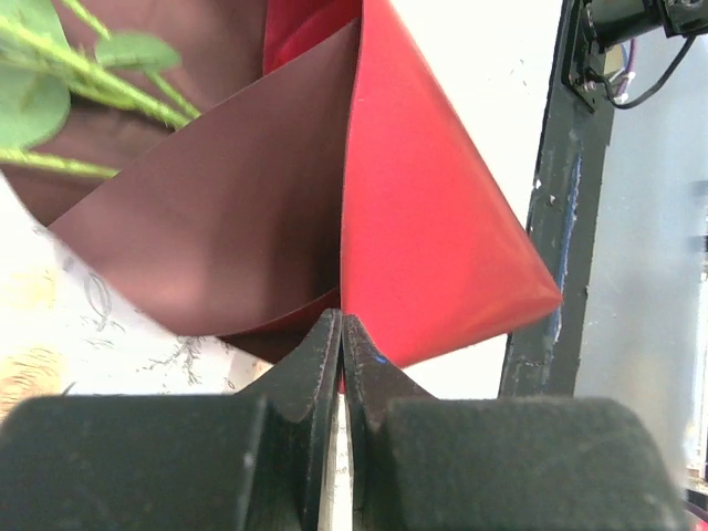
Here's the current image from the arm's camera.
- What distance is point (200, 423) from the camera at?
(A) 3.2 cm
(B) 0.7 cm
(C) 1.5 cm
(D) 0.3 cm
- A
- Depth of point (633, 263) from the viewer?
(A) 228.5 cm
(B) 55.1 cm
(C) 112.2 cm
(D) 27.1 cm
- B
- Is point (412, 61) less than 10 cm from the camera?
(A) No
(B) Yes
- A
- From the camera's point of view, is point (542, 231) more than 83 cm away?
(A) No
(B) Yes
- A
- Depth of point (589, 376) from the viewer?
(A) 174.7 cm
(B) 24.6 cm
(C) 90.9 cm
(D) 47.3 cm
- D
